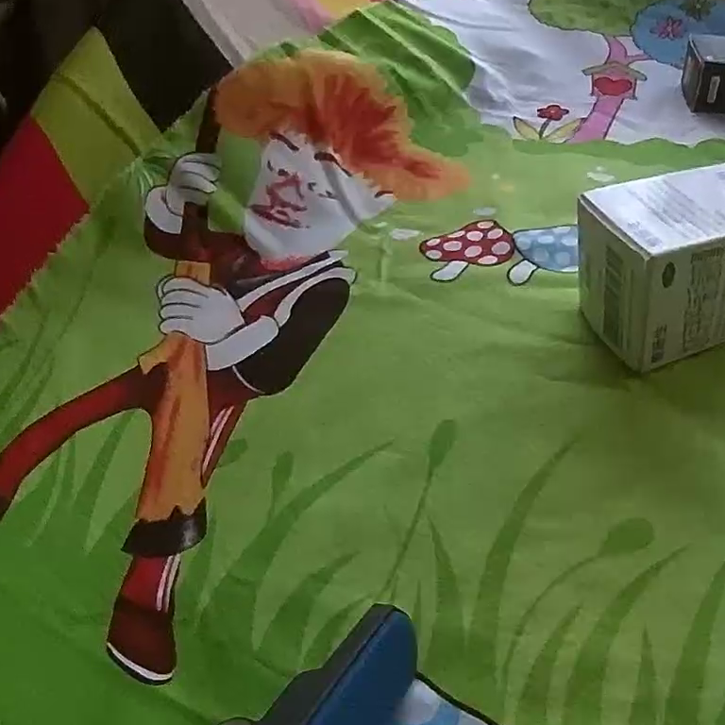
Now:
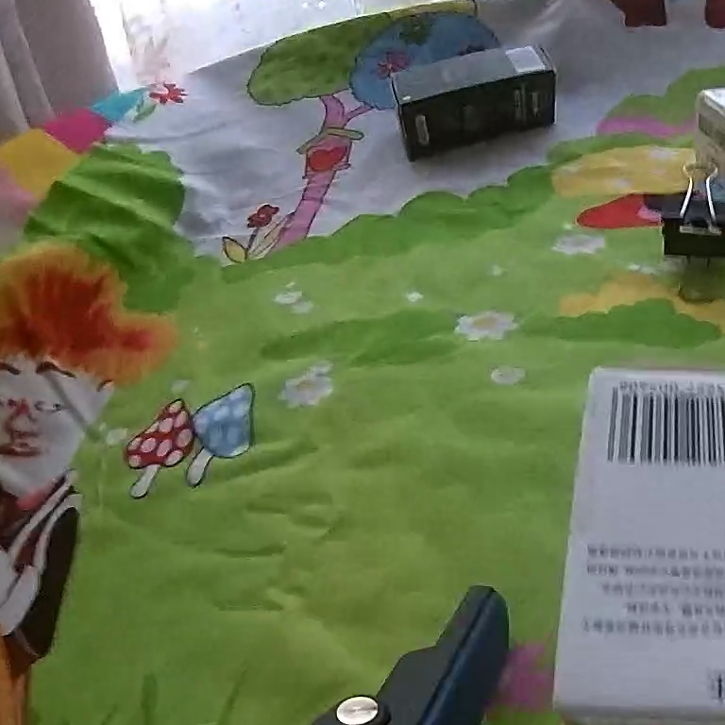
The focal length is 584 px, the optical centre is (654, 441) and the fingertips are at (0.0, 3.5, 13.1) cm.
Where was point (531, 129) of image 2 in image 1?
out of view
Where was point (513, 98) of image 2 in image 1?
out of view
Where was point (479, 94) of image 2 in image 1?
out of view
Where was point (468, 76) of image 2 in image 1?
out of view
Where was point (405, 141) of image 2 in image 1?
[689, 94]
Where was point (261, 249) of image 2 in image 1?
[556, 136]
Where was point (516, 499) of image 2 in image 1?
out of view
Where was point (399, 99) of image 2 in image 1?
[699, 57]
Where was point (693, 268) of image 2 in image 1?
out of view
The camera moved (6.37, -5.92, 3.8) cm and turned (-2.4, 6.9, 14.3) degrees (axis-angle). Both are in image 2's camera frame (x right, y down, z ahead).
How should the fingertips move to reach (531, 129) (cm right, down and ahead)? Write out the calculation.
Same point in image 1: out of view, so can't triangulate
Depth ≈ 27.9 cm
Right of the camera ≈ -6.7 cm
Down from the camera ≈ -16.9 cm
Offset = (right, down, depth) − fingertips = (-6.7, -16.9, 27.9) − (0.0, 3.5, 13.1) = (-6.7, -20.4, 14.8) cm
If I closed now, would that point be between the fingertips? no
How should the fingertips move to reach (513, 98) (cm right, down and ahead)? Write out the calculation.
Same point in image 1: out of view, so can't triangulate
Depth ≈ 25.8 cm
Right of the camera ≈ -7.3 cm
Down from the camera ≈ -17.8 cm
Offset = (right, down, depth) − fingertips = (-7.3, -17.8, 25.8) − (0.0, 3.5, 13.1) = (-7.3, -21.3, 12.7) cm
If I closed now, would that point be between the fingertips? no
